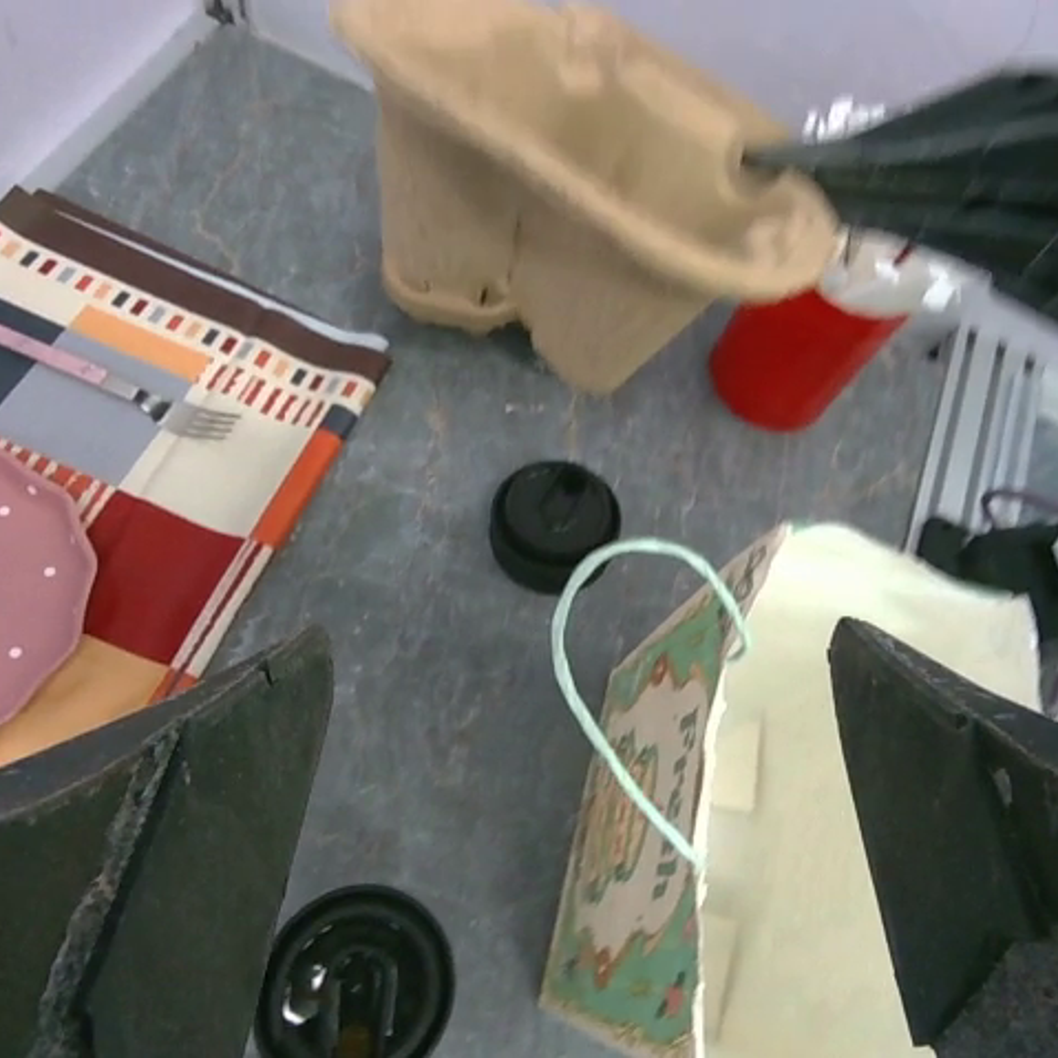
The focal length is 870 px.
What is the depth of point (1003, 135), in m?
0.188
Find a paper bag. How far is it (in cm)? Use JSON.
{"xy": [749, 953], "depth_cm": 51.9}
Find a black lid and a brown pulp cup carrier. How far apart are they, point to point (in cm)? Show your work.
Black lid: at (555, 511), depth ≈ 58.5 cm
Brown pulp cup carrier: at (568, 195), depth ≈ 14.1 cm
Gap across the image ≈ 4.6 cm
Depth gap = 58.5 - 14.1 = 44.4 cm
Straight-line distance = √(gap across the image² + depth gap²) = √(4.6² + 44.4²) = 44.6 cm
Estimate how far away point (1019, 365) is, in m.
0.789
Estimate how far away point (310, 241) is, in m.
0.675
